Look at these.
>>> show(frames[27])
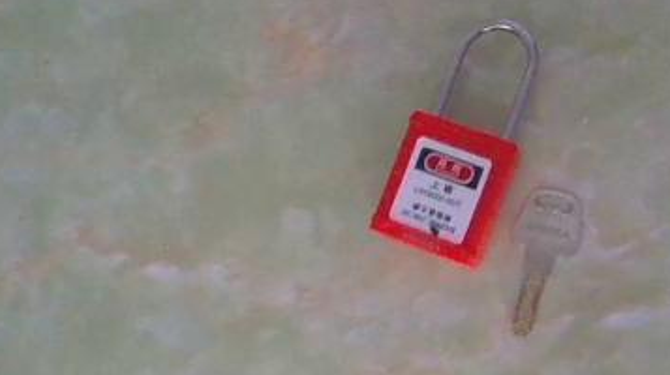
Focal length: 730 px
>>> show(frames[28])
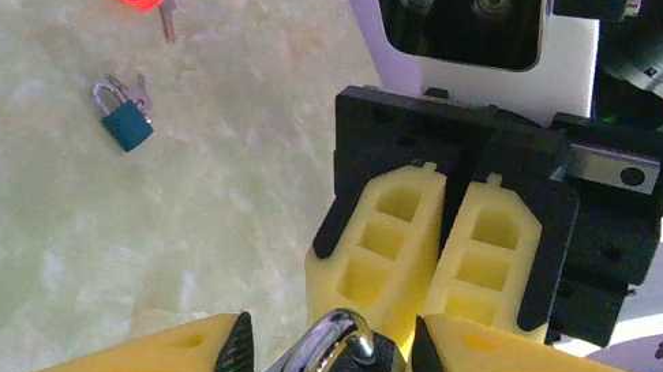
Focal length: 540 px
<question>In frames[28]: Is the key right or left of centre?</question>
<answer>left</answer>
